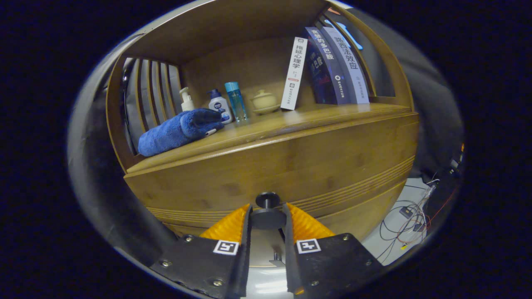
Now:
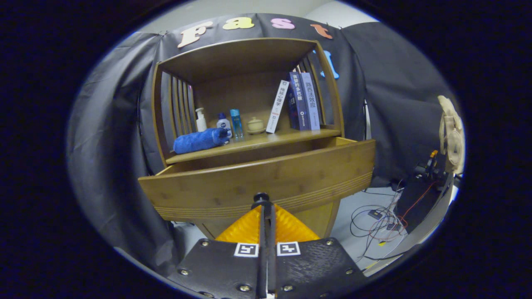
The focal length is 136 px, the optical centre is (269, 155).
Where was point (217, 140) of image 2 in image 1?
[189, 131]
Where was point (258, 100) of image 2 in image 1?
[268, 69]
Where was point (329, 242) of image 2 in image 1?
on the gripper
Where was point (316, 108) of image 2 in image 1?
[359, 71]
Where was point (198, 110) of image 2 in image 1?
[181, 92]
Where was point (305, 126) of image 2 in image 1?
[345, 98]
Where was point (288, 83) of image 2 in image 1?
[306, 40]
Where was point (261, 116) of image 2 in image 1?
[272, 89]
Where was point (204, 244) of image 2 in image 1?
on the gripper
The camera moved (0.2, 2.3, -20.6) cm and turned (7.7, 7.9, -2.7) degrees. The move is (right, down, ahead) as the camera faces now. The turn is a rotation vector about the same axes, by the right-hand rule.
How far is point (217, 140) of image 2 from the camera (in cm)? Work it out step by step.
Match in image 1: (189, 131)
Lens distortion: too large to triangulate
Estimated depth ≈ 38.0 cm
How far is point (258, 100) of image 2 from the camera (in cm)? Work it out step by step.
Match in image 1: (268, 69)
Lens distortion: too large to triangulate
Estimated depth ≈ 64.4 cm
